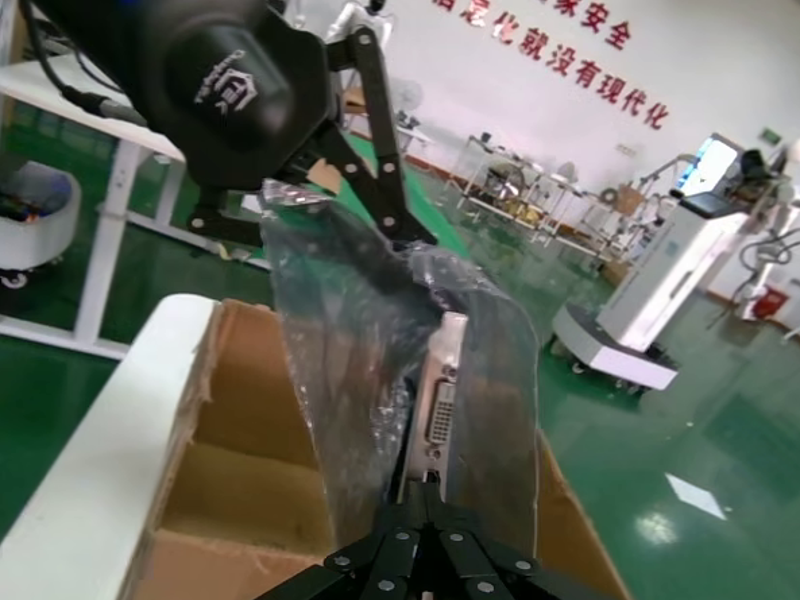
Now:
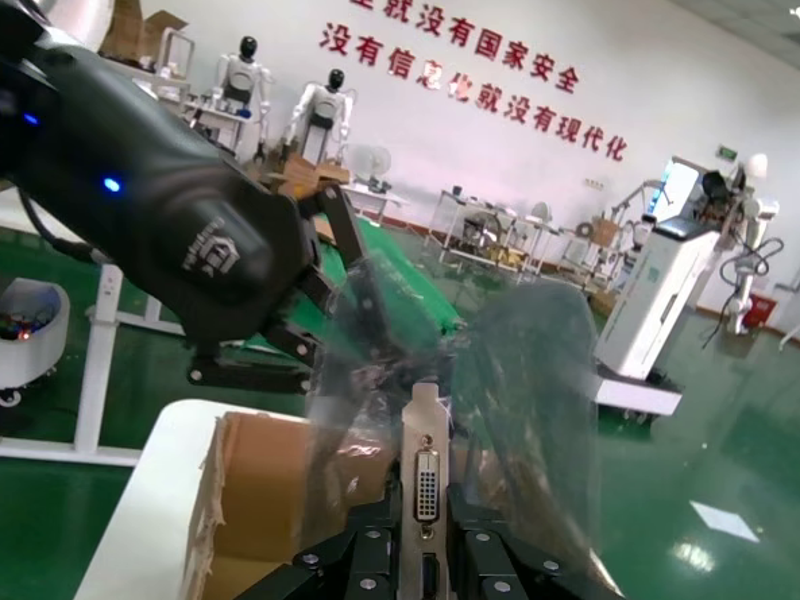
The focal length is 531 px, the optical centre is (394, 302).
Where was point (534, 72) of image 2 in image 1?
[586, 21]
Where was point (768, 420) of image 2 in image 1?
[756, 409]
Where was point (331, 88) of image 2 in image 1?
[371, 10]
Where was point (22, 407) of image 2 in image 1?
[26, 291]
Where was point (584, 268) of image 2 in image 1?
[602, 236]
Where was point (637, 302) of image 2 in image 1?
[650, 274]
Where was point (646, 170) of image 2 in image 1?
[683, 143]
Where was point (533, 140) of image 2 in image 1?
[572, 96]
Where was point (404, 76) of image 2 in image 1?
[448, 8]
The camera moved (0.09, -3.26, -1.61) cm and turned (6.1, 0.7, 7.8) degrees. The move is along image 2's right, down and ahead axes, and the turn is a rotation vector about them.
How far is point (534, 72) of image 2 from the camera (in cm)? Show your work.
Match in image 1: (586, 21)
Lens distortion: small
With the camera's turn undone = (586, 21) rotated by (-6.1, -0.7, -7.8) degrees = (535, 69)
Disparity in y = 69 − 72 = -3 px, too small to triangulate
Estimated depth ≈ 668.2 cm
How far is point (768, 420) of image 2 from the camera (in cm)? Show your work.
Match in image 1: (756, 409)
Lens distortion: small
With the camera's turn undone = (756, 409) rotated by (-6.1, -0.7, -7.8) degrees = (770, 417)
Disparity in y = 417 − 420 = -3 px, too small to triangulate
Estimated depth ≈ 421.1 cm
